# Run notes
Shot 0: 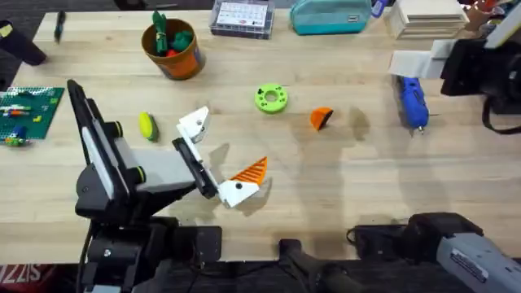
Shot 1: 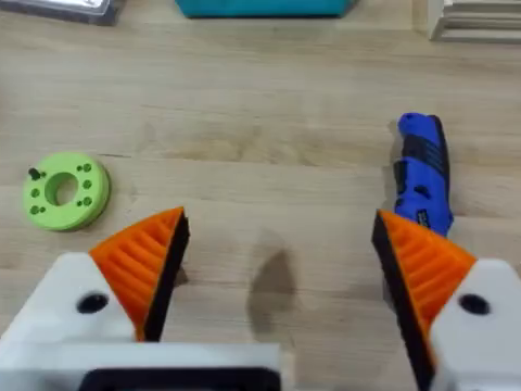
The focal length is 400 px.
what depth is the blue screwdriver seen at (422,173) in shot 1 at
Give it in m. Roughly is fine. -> 0.39 metres.
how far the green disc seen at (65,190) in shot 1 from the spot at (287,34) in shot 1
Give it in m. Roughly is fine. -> 0.32 metres.
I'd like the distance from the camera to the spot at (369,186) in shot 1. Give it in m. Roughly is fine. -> 0.43 metres.
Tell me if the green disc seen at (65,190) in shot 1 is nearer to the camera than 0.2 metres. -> No.
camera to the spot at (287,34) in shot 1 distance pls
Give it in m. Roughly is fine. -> 0.49 metres.
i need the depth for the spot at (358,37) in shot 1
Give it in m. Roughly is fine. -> 0.48 metres.
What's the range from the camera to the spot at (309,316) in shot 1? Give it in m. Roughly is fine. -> 0.39 metres.
